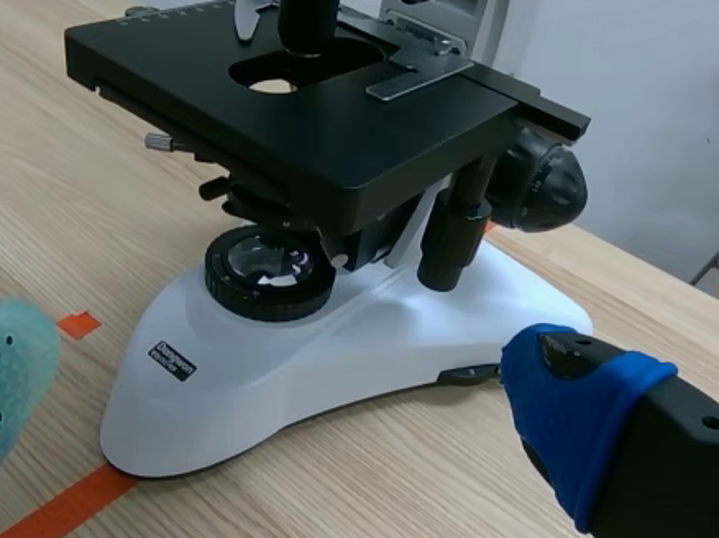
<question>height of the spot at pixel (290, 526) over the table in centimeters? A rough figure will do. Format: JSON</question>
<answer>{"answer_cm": 0}</answer>
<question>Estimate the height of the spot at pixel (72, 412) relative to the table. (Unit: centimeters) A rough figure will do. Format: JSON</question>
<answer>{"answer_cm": 0}</answer>
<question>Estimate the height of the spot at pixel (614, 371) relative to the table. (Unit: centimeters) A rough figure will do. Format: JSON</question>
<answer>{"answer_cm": 22}</answer>
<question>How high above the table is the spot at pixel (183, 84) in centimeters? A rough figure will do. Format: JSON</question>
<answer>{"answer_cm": 19}</answer>
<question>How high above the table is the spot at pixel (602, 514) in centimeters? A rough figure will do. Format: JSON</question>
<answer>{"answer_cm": 20}</answer>
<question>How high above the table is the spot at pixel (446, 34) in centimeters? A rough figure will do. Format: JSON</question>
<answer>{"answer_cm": 19}</answer>
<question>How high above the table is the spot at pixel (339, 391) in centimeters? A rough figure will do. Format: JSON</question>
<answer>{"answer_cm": 3}</answer>
